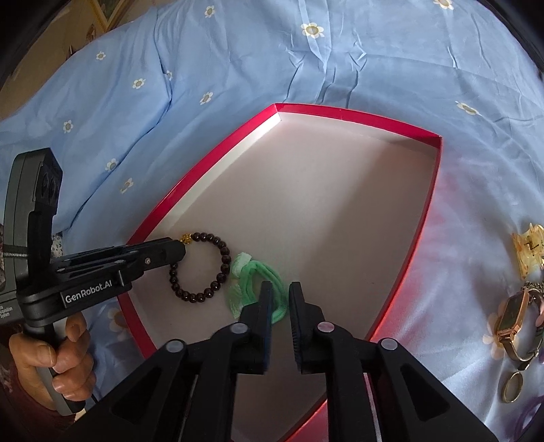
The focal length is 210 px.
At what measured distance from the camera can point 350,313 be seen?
113 mm

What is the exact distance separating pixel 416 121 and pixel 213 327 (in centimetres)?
29.7

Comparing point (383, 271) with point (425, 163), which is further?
point (425, 163)

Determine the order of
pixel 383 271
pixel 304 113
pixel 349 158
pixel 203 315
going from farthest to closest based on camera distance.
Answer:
pixel 304 113, pixel 349 158, pixel 203 315, pixel 383 271

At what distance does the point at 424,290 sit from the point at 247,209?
0.157 meters

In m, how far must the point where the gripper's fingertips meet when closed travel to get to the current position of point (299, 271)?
0.021

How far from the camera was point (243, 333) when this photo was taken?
2.88 inches

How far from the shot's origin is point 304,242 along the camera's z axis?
15.2cm

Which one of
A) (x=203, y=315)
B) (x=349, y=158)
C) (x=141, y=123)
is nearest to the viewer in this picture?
(x=203, y=315)

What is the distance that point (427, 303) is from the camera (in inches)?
3.90

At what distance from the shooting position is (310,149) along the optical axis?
0.210 metres

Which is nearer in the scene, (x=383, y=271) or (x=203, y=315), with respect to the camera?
(x=383, y=271)

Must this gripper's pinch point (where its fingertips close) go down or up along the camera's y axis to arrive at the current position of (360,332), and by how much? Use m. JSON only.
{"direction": "down", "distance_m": 0.020}

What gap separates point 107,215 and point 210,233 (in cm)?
32.4

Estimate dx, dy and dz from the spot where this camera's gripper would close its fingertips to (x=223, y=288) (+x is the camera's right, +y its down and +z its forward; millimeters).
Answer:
(-40, 5, 20)

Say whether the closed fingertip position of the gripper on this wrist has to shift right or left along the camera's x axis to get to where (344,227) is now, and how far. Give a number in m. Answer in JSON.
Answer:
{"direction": "right", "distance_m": 0.049}

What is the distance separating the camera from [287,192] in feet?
0.605

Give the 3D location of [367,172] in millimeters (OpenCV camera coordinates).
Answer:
(83, -55, 172)

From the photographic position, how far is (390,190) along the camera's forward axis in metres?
0.154

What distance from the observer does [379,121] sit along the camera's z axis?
0.579 ft

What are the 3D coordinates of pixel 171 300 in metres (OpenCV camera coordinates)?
(-0.089, 0.057, 0.155)

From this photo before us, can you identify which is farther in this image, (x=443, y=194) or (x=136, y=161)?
(x=136, y=161)

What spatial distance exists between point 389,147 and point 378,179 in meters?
0.052

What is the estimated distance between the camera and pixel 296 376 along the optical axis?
0.101m

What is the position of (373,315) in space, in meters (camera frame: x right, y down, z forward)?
(0.057, 0.048, 0.106)

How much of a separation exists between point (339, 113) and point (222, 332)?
23.6 centimetres

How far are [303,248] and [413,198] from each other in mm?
100
